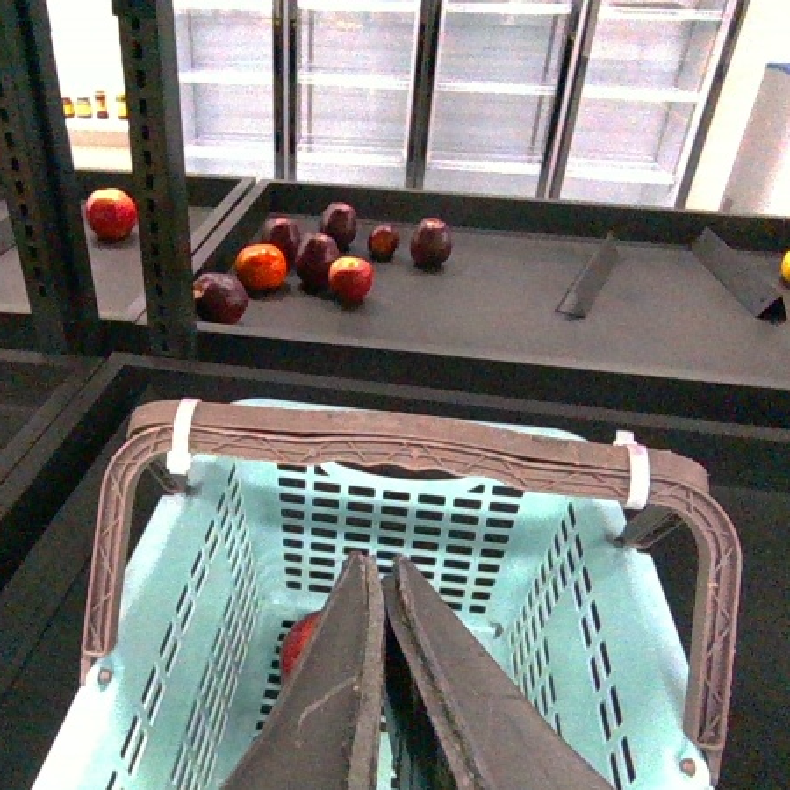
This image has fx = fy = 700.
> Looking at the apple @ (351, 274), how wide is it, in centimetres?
7.2 centimetres
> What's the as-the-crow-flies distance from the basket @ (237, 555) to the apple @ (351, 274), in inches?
28.0 inches
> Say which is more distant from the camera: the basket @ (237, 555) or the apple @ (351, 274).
the apple
